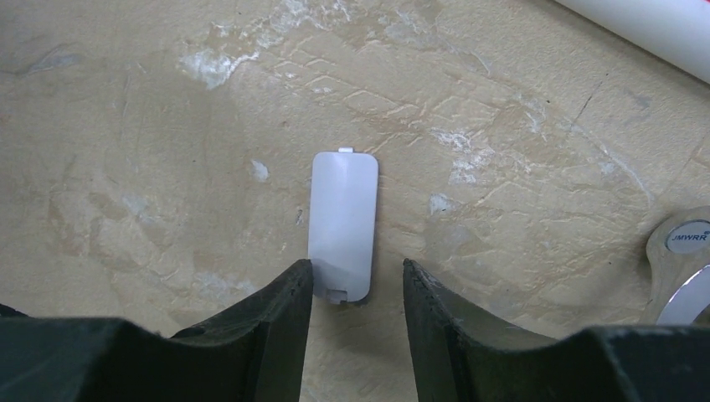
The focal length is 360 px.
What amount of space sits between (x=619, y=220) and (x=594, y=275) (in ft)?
0.08

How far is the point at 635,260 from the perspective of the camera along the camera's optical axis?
0.481ft

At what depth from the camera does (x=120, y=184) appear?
6.32 inches

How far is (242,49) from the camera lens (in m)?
0.15

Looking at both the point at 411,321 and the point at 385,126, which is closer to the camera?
the point at 411,321

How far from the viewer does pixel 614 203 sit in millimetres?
144

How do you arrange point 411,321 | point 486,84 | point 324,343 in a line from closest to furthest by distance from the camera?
point 411,321 < point 486,84 < point 324,343

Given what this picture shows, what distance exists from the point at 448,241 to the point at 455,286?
0.065 feet

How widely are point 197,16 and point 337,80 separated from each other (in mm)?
64

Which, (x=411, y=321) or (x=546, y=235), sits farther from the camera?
(x=546, y=235)

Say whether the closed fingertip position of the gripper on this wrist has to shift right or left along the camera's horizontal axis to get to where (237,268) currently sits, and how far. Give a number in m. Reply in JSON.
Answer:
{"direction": "left", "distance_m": 0.053}

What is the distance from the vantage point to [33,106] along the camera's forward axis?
0.16 meters

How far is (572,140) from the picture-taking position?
0.14 metres

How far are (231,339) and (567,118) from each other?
142 millimetres

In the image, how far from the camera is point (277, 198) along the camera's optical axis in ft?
0.51

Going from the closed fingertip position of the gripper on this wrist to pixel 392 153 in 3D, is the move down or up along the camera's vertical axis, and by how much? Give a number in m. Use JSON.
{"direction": "up", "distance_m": 0.048}

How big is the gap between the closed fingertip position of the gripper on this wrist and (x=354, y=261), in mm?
4

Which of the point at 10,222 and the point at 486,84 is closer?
the point at 486,84

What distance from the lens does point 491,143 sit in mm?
145

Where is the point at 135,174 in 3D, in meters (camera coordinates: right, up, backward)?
(-0.100, 0.014, -0.159)

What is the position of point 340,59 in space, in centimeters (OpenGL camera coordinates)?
(-0.9, 5.9, -14.6)

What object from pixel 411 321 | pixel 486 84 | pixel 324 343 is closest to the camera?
pixel 411 321

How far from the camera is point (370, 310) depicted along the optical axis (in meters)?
0.16

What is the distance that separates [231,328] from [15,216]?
163mm

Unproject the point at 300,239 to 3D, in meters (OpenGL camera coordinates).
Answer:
(-0.026, -0.014, -0.157)

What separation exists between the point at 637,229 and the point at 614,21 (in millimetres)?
80

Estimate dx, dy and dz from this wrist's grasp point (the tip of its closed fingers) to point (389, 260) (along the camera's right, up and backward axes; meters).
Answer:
(0.014, 0.003, -0.007)
